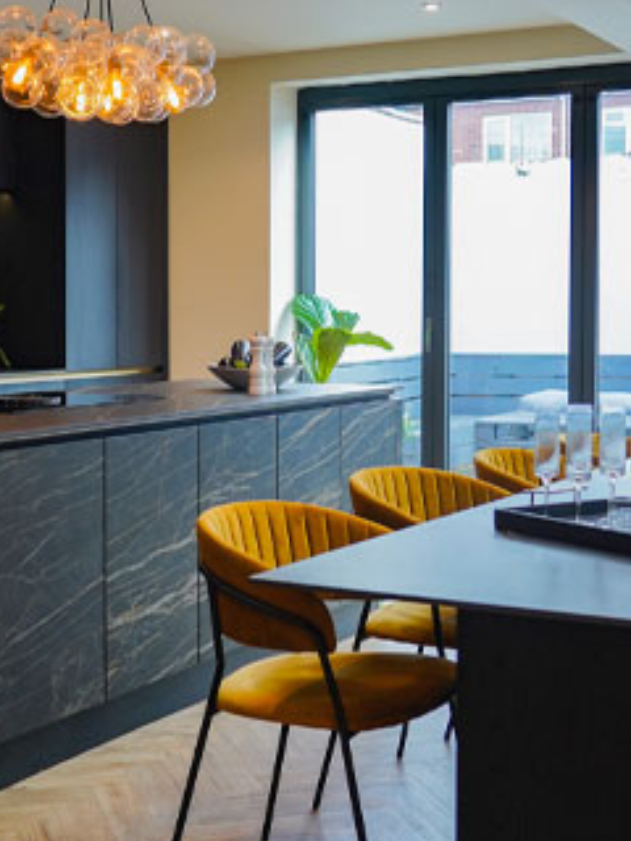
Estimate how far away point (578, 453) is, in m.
2.898
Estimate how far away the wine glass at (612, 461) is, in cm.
284.0
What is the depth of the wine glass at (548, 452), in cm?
292.8
